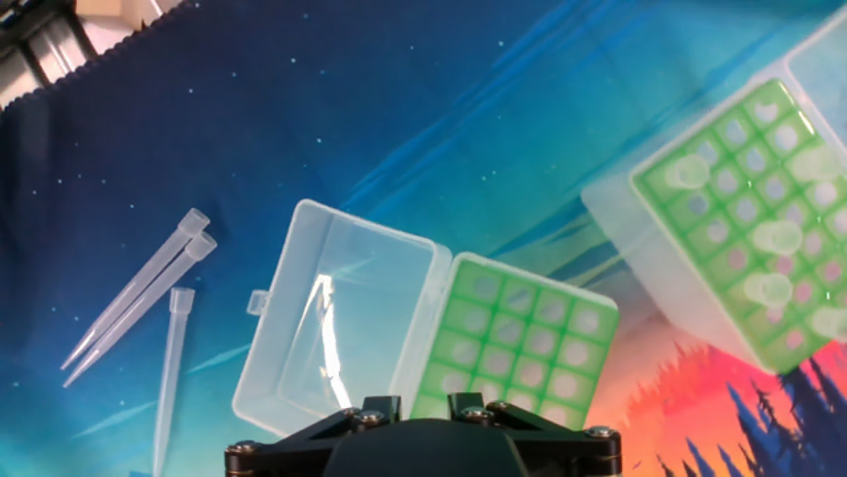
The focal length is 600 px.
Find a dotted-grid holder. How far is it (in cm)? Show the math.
Location: (524, 335)
Endpoints: (437, 334), (596, 382)
Apparent span = sqrt((596 - 437)**2 + (382 - 334)**2) = 166 px
Actual span ~ 8.2 cm
Depth = focal length * actual span / apparent span = 600 * 8.2 / 166 = 29.6 cm
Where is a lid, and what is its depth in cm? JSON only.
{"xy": [360, 277], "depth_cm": 43.0}
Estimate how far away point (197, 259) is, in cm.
43.0
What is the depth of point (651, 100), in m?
0.43
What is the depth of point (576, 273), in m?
0.43
